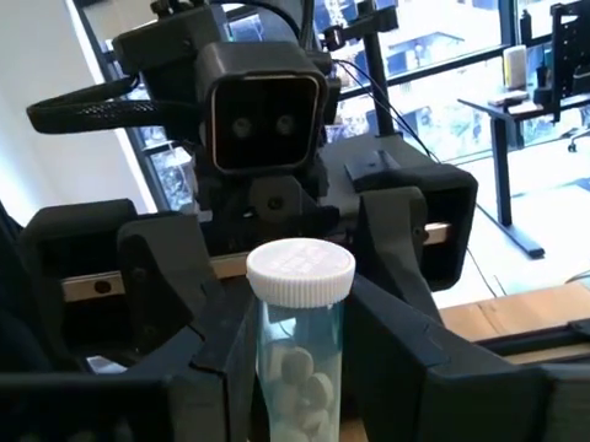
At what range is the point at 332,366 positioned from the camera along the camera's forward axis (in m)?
0.101

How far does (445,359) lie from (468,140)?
147.49 inches

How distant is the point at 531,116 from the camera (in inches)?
84.25

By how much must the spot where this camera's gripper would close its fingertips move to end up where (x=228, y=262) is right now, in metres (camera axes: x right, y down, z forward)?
(-0.027, -0.003, 0.037)

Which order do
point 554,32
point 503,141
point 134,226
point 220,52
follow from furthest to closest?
point 503,141, point 554,32, point 220,52, point 134,226

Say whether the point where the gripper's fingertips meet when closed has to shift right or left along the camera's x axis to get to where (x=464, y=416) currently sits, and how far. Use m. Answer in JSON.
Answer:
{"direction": "right", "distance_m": 0.019}

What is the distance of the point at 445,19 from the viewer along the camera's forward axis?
3.119 m

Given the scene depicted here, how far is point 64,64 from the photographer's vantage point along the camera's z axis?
2402 mm

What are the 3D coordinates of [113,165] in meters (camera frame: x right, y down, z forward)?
(-1.297, -0.400, 2.733)

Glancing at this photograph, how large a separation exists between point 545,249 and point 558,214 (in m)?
0.424

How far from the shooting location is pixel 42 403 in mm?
33

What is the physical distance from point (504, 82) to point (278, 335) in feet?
10.501

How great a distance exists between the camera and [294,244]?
4.23 inches

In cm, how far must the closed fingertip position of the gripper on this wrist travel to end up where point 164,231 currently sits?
5.5

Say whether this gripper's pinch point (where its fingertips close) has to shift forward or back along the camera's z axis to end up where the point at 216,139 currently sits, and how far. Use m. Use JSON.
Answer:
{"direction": "forward", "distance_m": 0.046}

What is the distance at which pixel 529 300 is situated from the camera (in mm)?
676

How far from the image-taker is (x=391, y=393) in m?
0.071

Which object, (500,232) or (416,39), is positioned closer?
(500,232)

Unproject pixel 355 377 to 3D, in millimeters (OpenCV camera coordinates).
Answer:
(13, 35, 89)

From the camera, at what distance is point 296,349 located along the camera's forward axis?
9.7cm

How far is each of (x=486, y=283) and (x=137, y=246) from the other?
221.4 centimetres

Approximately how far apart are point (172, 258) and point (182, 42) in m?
0.130

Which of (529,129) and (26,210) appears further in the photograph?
(529,129)

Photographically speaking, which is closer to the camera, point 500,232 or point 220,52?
point 220,52

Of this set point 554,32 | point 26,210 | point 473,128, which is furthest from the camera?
point 473,128

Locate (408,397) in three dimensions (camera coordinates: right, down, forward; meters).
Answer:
(0.018, 0.028, 0.065)

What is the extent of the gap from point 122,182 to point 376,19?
7.404ft
